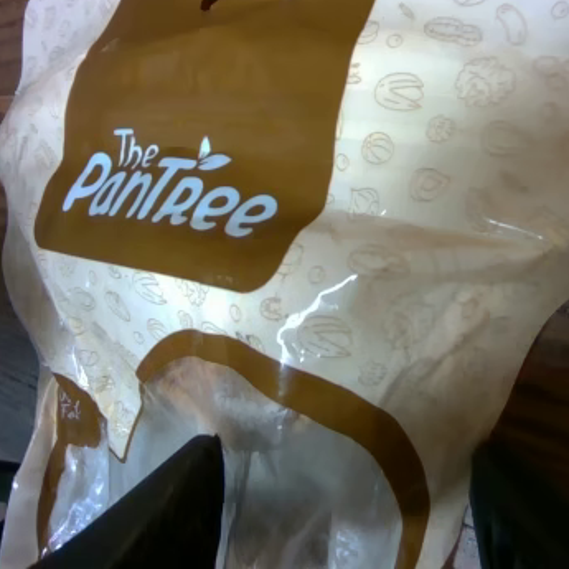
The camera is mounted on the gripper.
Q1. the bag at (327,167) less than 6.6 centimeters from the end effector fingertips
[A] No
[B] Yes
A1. B

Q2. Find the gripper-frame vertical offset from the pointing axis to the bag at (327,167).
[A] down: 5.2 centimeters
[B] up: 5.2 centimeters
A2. B

